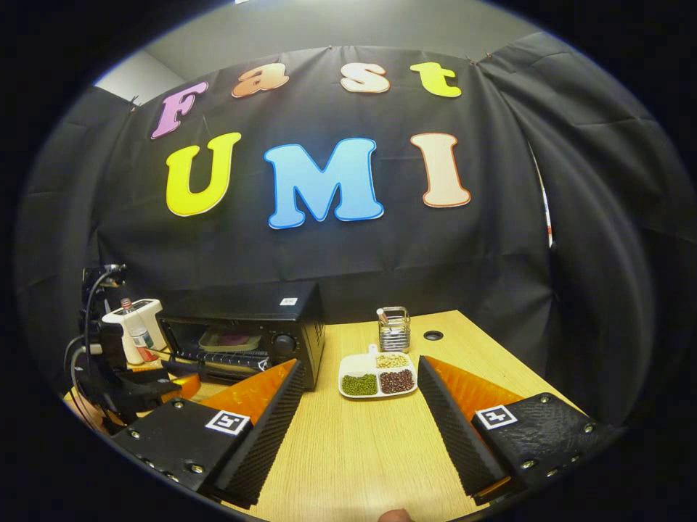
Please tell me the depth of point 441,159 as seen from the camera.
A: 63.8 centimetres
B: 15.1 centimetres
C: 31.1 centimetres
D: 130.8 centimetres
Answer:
A
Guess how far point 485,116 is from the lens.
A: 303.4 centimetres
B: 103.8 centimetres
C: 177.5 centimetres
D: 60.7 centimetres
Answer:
D
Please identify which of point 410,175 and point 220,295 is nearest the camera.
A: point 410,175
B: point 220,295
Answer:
B
